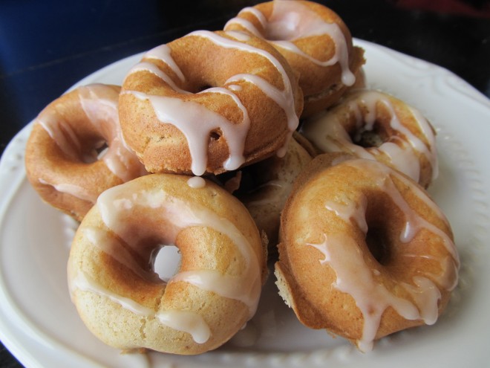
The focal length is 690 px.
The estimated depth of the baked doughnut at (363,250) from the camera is 25.3 centimeters.
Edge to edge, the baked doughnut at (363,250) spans 7.2 centimeters.
